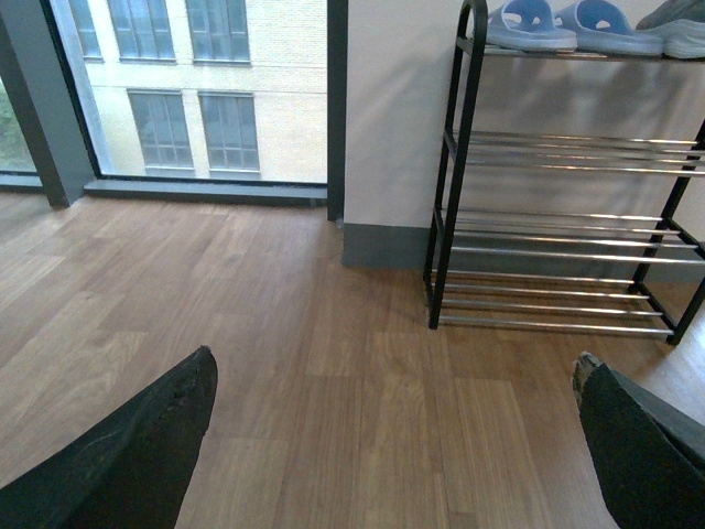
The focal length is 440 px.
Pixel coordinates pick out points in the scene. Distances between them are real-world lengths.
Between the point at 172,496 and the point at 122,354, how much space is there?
837 millimetres

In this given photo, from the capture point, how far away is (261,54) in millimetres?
1342

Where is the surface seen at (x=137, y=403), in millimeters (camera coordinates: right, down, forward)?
(-38, 23, 77)

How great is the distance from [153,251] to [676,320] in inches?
48.49

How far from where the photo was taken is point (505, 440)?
0.66m

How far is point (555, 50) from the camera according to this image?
626 mm

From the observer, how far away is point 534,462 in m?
0.63

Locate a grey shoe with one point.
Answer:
(681, 17)

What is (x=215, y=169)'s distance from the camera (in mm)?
1537

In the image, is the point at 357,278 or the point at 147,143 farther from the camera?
the point at 147,143

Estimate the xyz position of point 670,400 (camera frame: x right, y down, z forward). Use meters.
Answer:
(0.533, 0.217, 0.729)

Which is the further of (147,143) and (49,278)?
(147,143)

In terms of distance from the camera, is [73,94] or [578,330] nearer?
[578,330]

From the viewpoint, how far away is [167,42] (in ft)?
4.40

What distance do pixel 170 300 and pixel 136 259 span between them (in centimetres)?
23.4

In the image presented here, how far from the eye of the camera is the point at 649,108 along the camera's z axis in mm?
837

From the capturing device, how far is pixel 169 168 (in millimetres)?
1549

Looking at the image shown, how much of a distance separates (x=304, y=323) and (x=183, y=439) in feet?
2.67
